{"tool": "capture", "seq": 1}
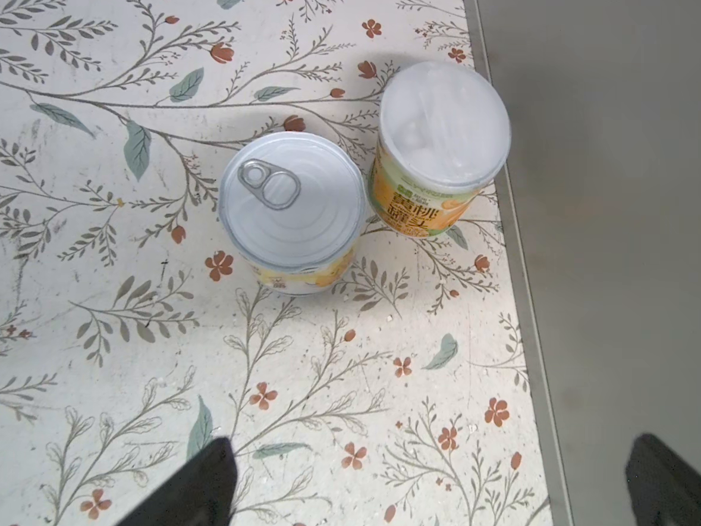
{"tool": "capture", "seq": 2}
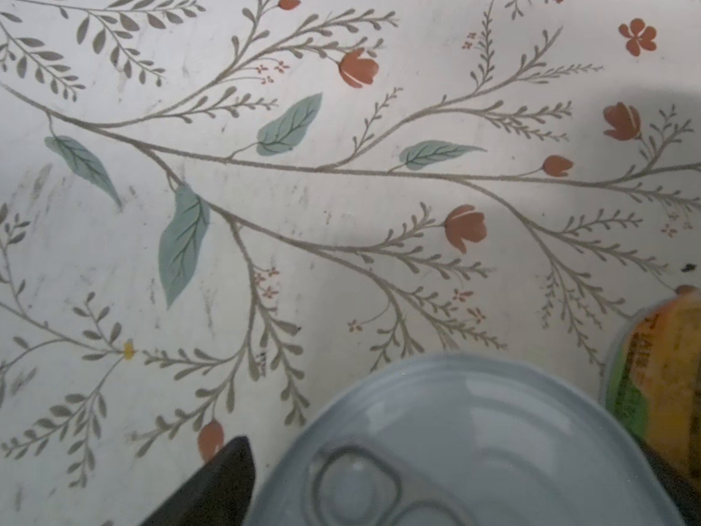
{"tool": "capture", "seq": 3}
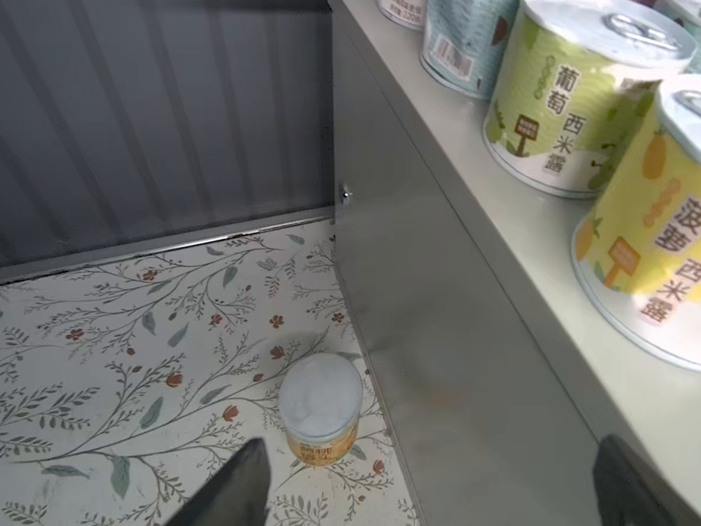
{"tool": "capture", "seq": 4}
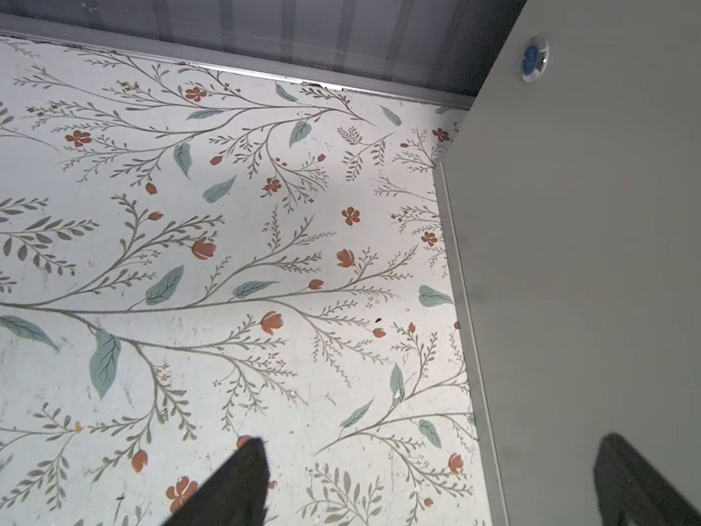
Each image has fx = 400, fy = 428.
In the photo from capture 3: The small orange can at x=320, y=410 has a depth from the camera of thirty-nine centimetres.
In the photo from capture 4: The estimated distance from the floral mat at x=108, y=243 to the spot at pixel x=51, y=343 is seven centimetres.
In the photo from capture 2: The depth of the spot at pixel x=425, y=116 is fifteen centimetres.
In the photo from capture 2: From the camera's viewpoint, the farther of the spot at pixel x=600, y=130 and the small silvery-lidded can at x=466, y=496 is the spot at pixel x=600, y=130.
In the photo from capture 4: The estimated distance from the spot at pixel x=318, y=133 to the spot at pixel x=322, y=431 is twenty-five centimetres.
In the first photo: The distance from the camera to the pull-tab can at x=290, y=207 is twenty-two centimetres.
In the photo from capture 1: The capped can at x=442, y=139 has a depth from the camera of twenty-one centimetres.
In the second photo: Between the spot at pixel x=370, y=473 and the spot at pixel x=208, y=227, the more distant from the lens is the spot at pixel x=208, y=227.
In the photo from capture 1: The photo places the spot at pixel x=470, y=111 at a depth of twenty-one centimetres.
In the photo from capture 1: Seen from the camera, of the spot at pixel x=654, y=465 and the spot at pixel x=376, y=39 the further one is the spot at pixel x=376, y=39.
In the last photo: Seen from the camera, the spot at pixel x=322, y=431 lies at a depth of twenty-nine centimetres.
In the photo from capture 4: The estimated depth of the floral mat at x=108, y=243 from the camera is thirty-two centimetres.
